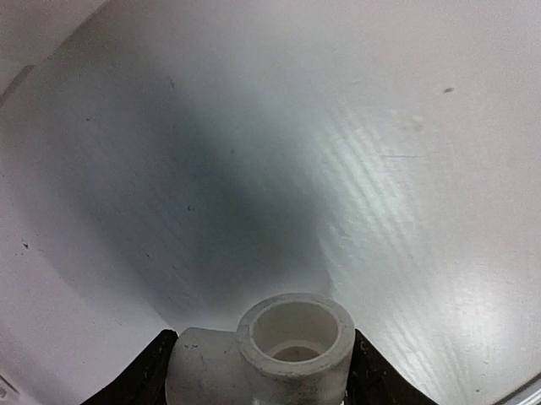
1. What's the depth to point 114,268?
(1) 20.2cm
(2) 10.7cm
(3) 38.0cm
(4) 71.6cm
2
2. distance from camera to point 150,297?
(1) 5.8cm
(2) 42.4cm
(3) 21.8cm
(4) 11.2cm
4
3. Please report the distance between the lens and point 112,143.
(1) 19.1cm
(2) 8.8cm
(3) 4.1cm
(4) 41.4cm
2
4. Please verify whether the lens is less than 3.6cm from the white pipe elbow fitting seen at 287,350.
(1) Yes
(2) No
2
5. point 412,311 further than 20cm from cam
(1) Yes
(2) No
2
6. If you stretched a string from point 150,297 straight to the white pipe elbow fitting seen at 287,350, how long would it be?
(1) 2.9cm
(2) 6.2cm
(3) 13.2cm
2
